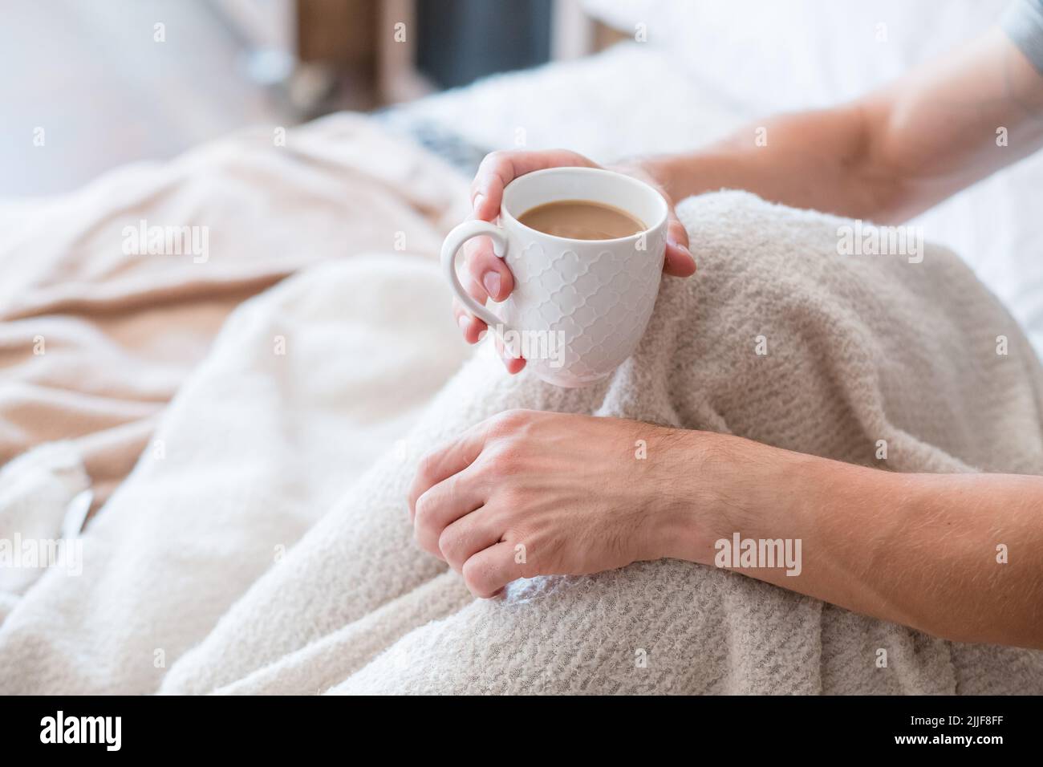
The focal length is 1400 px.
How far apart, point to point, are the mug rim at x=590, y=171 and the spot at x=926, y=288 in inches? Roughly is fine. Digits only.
11

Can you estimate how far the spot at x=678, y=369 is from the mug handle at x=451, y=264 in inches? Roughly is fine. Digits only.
6

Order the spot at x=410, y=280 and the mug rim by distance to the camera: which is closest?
mug rim

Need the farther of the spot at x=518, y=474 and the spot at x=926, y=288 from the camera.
spot at x=926, y=288

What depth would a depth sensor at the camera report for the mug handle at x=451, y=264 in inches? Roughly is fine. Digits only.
28

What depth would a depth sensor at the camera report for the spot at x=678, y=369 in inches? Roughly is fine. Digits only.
32

